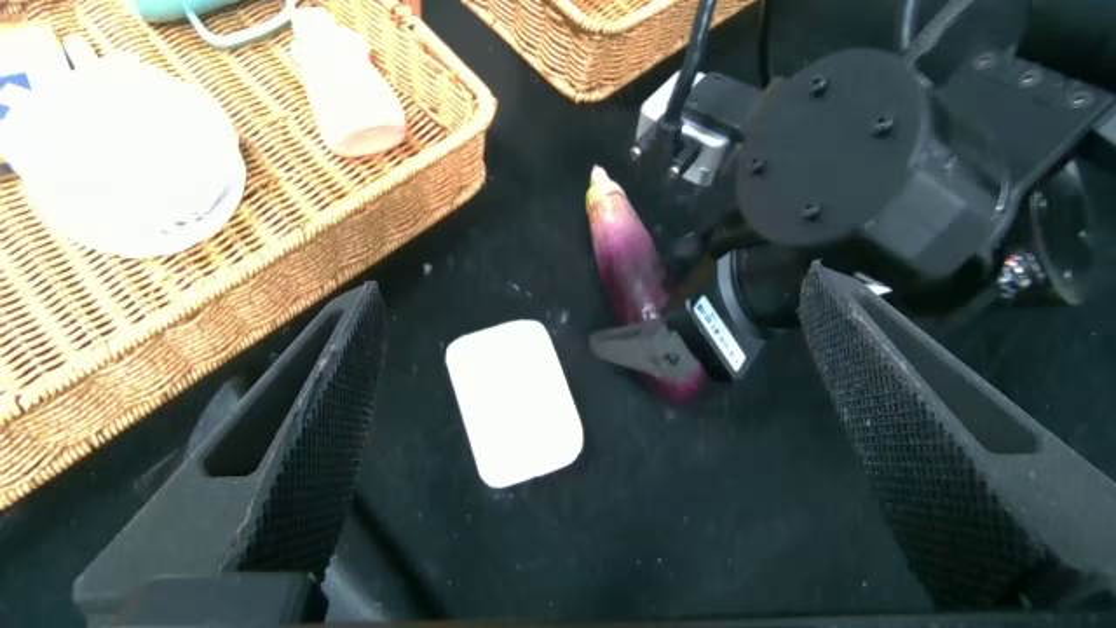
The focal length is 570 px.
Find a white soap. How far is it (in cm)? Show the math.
Position in the image: (517, 407)
Opposite edges: (493, 328), (538, 475)
Apparent span = √((538 − 493)² + (475 − 328)²) = 154 px
Actual span ≈ 8.4 cm
Depth = focal length × actual span ÷ apparent span = 570 × 8.4 ÷ 154 = 31.1 cm
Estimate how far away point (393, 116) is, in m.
0.36
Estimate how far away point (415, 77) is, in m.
0.38
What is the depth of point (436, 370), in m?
0.33
